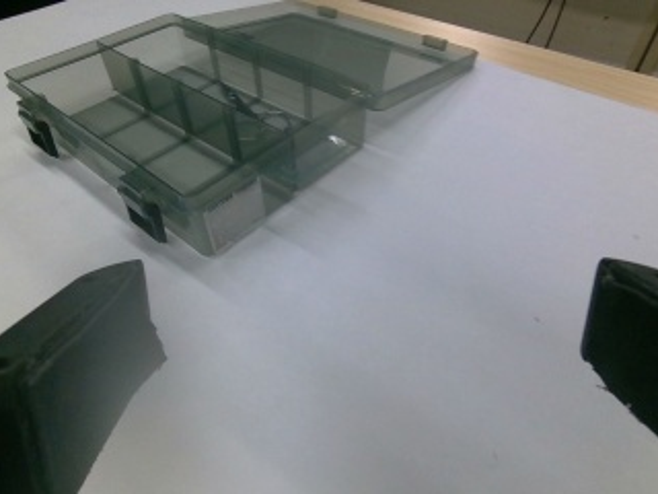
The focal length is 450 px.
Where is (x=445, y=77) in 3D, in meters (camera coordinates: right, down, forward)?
(0.086, -0.126, 0.332)

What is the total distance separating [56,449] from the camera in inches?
2.35

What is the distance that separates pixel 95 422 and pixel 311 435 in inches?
4.15

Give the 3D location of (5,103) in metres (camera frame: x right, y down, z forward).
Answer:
(-0.248, -0.109, 0.336)

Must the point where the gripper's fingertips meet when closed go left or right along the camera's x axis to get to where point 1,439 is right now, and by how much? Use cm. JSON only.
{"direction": "left", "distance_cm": 4.8}

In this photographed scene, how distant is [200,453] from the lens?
0.159 metres

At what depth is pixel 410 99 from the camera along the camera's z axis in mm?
321

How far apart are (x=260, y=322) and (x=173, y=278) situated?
0.168 ft

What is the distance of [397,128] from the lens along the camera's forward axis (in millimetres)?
296

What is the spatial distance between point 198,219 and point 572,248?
0.180 meters

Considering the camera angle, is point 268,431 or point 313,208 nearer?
point 268,431

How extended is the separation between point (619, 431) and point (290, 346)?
12.5 centimetres

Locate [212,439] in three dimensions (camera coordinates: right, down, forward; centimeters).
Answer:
(-4.2, 7.0, 16.2)

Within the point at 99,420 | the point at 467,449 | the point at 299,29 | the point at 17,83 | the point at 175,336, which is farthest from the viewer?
the point at 299,29

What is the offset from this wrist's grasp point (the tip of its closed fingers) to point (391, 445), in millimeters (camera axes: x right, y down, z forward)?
(15, 64, 47)

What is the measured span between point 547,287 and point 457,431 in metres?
0.084

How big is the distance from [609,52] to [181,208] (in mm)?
1454

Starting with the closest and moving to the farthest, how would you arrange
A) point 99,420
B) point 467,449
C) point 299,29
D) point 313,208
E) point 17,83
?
point 99,420 → point 467,449 → point 313,208 → point 17,83 → point 299,29

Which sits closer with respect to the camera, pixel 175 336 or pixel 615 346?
pixel 615 346

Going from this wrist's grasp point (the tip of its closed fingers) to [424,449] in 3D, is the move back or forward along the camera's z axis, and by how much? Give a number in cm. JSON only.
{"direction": "forward", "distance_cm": 4.5}

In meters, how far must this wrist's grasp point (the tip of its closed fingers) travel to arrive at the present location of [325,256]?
0.109

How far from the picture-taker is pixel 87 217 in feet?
0.804

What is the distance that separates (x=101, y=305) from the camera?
73 mm

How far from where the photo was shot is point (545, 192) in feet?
0.816

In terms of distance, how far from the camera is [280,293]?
20.6cm

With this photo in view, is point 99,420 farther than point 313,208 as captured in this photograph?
No

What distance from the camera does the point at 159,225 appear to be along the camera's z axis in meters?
0.219
